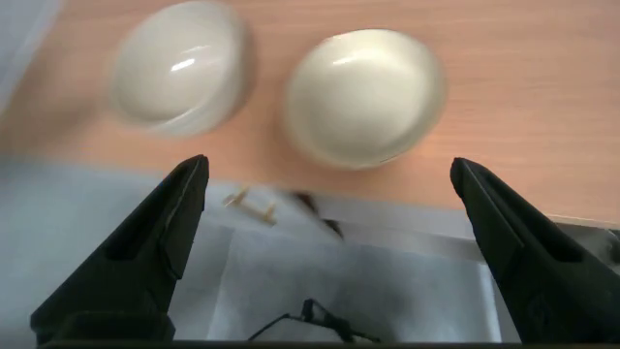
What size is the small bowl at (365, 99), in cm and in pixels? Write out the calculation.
Physical size ≈ 16.3 cm
Edge pixels: (286, 99), (444, 99)
Size in the image = 444 - 286 = 158 px
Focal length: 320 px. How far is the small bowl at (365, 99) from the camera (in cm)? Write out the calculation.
Distance from the camera = focal length · physical size / size in the image = 320 · 16.3 / 158 = 33.0 cm
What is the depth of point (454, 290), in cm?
88.5
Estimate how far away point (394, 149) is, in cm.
29.5
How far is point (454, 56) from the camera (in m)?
0.32
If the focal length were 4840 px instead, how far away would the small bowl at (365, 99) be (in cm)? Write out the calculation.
Distance from the camera = focal length · physical size / size in the image = 4840 · 16.3 / 158 = 499.3 cm
